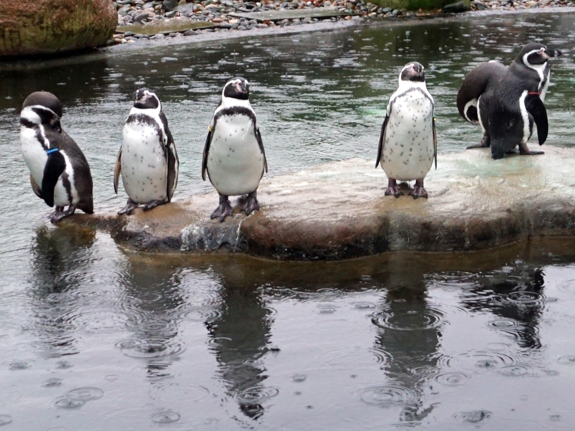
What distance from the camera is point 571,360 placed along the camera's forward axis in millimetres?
3525

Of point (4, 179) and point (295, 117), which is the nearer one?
point (4, 179)

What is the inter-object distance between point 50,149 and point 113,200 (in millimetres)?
855

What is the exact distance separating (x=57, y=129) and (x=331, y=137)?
3028 mm

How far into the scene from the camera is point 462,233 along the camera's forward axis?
16.0 ft

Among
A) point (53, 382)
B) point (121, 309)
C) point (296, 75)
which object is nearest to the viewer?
point (53, 382)

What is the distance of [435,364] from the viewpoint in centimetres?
356

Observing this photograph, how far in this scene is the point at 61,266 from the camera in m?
4.82

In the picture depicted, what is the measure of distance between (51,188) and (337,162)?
2227 millimetres

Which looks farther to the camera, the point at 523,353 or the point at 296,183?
the point at 296,183

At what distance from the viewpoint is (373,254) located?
4.89 metres

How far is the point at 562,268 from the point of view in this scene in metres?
4.61

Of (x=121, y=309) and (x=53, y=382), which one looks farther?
(x=121, y=309)

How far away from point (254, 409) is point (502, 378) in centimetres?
113

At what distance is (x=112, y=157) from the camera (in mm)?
7170

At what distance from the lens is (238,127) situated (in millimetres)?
4775

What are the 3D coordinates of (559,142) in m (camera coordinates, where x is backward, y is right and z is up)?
(-7.17, 2.61, 0.70)

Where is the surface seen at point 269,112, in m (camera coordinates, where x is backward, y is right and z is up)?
(-8.71, -0.21, 1.19)

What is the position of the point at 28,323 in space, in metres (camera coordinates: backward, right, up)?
(-4.07, -1.39, -0.58)

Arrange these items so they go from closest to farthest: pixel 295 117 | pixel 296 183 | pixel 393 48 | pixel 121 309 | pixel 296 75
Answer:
pixel 121 309, pixel 296 183, pixel 295 117, pixel 296 75, pixel 393 48

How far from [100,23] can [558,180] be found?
29.9 feet

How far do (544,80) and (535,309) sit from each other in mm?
2500

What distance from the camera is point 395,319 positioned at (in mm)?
4029
